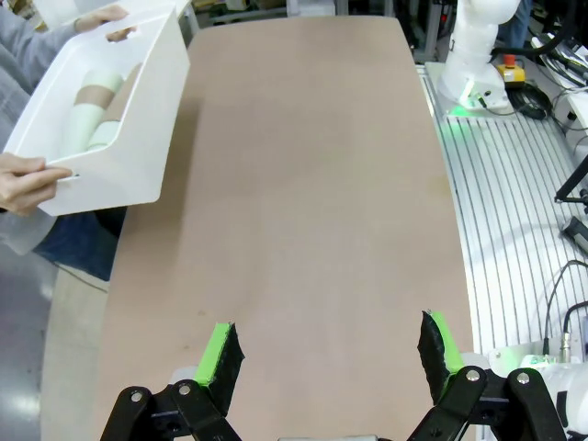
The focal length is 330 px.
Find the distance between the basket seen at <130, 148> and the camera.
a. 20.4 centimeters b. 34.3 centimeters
b
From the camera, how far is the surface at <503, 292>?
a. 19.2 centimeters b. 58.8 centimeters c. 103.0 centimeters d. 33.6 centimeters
b
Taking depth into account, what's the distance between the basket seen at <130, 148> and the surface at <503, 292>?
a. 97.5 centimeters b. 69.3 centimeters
b
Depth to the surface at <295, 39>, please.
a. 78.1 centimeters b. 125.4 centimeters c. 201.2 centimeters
a
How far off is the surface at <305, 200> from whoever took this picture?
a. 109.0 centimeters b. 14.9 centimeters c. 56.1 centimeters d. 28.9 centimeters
c
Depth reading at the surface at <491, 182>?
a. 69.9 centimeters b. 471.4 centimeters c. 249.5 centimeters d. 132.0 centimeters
a
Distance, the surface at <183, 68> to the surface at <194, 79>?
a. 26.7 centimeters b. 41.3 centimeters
a
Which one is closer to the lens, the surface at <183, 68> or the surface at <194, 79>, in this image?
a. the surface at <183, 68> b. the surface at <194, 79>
a
